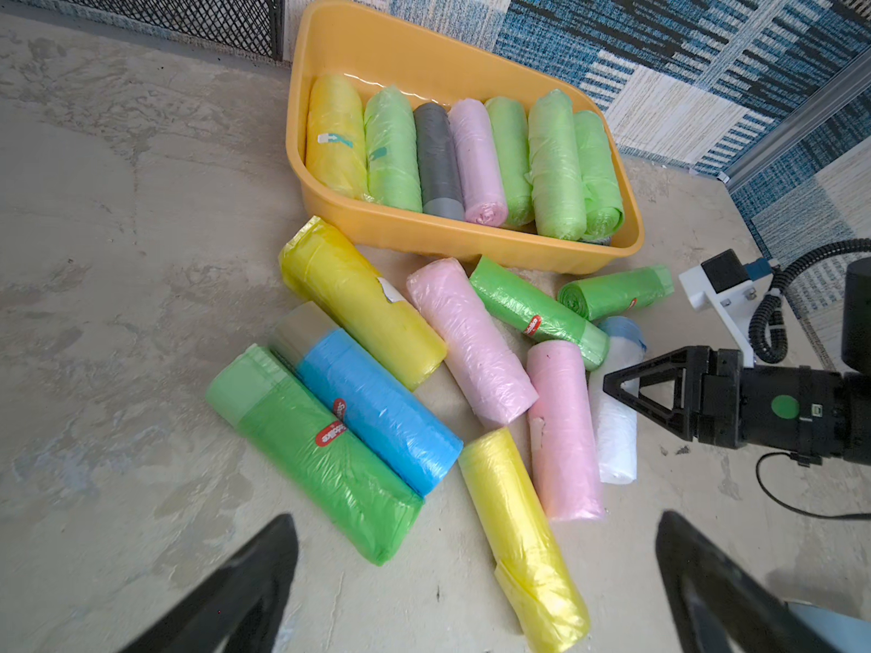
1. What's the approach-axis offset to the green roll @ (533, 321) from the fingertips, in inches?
9.2 inches
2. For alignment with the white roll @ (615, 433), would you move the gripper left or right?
Right
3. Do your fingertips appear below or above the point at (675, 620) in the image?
Above
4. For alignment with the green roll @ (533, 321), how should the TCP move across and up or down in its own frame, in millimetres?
Right: 49 millimetres / down: 65 millimetres
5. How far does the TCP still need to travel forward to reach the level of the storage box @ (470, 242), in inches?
9.7 inches
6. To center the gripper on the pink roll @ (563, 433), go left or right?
Right
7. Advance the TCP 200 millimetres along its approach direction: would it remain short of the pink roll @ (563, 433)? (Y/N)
N
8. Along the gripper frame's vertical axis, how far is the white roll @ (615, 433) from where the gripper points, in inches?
Down: 5.6 inches
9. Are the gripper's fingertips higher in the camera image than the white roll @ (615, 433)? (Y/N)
N
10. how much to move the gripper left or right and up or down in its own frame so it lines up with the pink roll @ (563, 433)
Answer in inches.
Right: 2.6 inches / down: 4.7 inches
